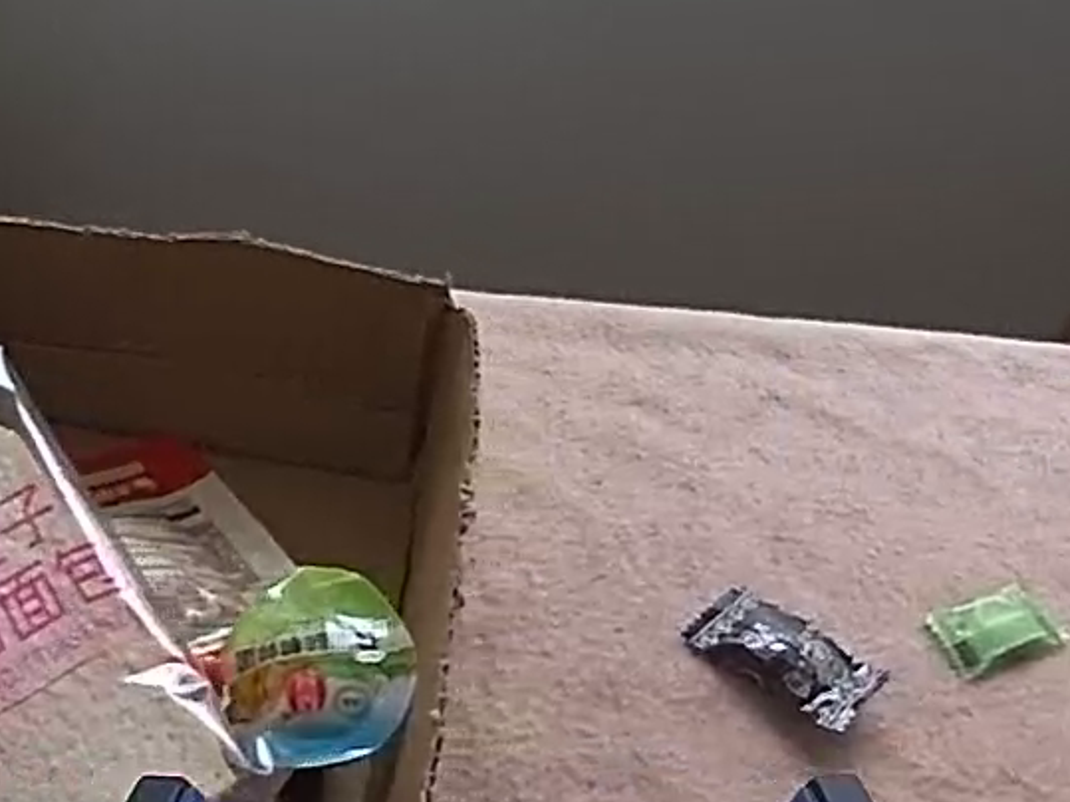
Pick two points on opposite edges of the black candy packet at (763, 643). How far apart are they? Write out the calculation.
True span ≈ 5.0 cm
Endpoints: (705, 607), (863, 707)
Span in pixels = √((863 - 705)² + (707 - 607)²) = 187 px
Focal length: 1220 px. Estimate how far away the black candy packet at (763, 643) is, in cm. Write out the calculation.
Depth = focal length × true span / span in pixels = 1220 × 5.0 / 187 = 32.6 cm
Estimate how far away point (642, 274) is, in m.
0.941
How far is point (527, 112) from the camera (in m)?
0.832
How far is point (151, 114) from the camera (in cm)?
78.3
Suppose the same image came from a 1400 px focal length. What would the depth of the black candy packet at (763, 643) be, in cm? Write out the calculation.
Depth = focal length × true span / span in pixels = 1400 × 5.0 / 187 = 37.4 cm
